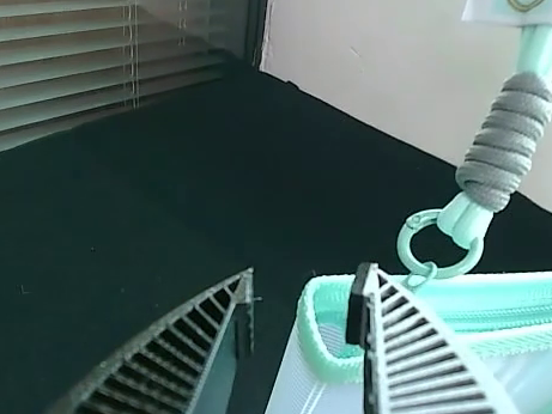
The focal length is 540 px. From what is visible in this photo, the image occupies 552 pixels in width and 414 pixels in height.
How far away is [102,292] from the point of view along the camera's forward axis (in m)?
0.397

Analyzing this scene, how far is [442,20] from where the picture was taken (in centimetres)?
57.2

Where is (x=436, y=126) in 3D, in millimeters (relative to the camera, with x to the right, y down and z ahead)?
(190, -96, 633)

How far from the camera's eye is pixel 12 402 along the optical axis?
1.096ft

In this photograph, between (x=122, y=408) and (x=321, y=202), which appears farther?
(x=321, y=202)

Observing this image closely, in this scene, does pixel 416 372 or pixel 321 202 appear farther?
pixel 321 202

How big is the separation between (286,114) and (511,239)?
0.296 metres

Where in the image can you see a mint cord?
(505, 150)

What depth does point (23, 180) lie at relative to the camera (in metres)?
0.499

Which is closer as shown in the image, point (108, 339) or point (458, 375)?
point (458, 375)

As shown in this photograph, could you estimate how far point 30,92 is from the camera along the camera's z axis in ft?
1.851

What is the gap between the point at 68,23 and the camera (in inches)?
22.01

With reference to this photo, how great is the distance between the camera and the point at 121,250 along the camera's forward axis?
434 millimetres

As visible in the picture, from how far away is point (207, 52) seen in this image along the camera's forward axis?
711 millimetres

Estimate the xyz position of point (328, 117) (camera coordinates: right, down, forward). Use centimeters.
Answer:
(6.6, -11.1, 67.1)

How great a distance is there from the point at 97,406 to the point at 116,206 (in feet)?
1.324

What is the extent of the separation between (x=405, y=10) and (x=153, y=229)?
36.8 centimetres

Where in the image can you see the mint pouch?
[517,334]

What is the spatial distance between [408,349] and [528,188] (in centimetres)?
55.4
